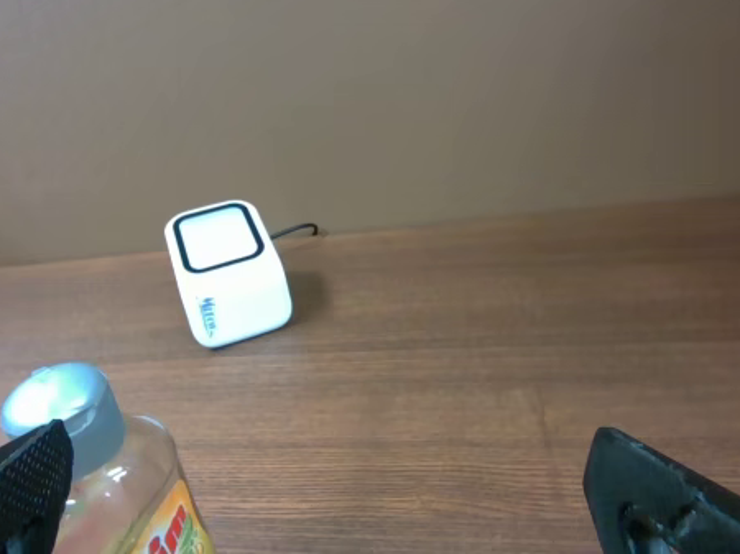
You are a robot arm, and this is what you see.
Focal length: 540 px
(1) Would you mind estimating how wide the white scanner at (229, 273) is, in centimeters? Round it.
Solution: Best guess: 9 cm.
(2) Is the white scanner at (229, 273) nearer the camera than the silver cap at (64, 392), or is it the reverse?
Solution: The silver cap is in front.
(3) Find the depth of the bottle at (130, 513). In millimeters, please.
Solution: 169 mm, roughly.
